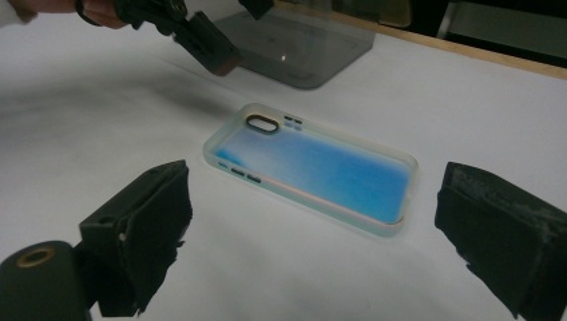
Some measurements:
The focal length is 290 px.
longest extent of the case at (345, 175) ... 15.4 centimeters
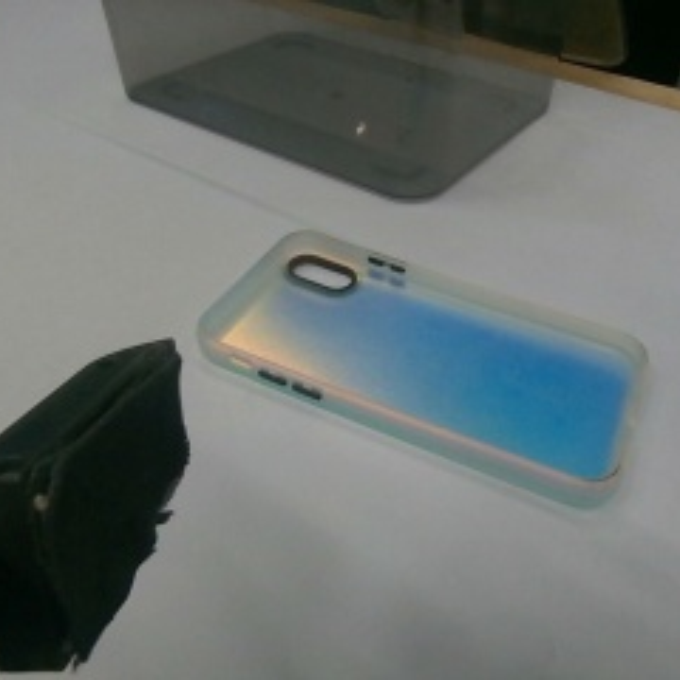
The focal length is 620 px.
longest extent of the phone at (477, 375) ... 15.3 centimeters
